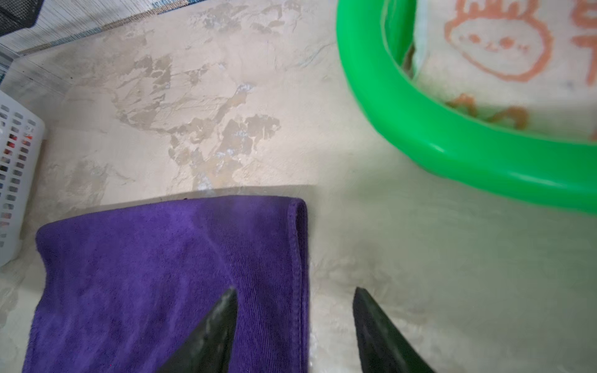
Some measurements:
Distance between end-effector fingertips and the orange cartoon towel seen at x=484, y=48 (m)?
Roughly 0.156 m.
According to the camera on the gripper, do we move up or down to point at the green basket seen at x=420, y=128?
Up.
The green basket seen at x=420, y=128, relative to the gripper: left side or right side?
Right.
